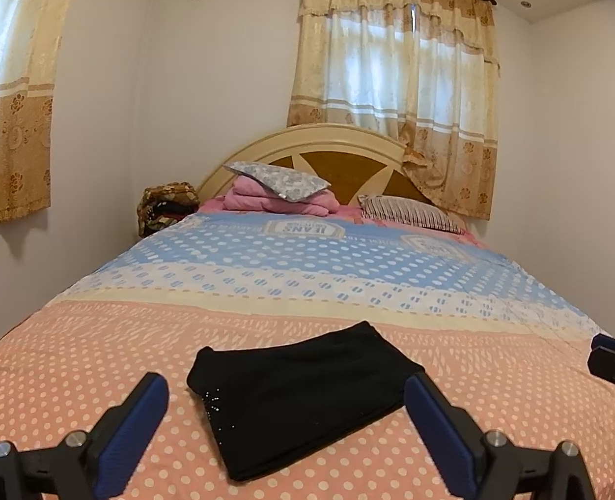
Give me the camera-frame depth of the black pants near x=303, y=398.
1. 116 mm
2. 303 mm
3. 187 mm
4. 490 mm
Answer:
2
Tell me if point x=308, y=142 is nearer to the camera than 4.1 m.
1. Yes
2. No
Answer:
1
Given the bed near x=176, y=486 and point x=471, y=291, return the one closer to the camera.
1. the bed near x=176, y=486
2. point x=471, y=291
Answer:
1
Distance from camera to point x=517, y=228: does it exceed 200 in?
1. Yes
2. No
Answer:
2
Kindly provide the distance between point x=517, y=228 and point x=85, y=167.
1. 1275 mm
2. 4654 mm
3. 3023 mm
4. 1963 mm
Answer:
3
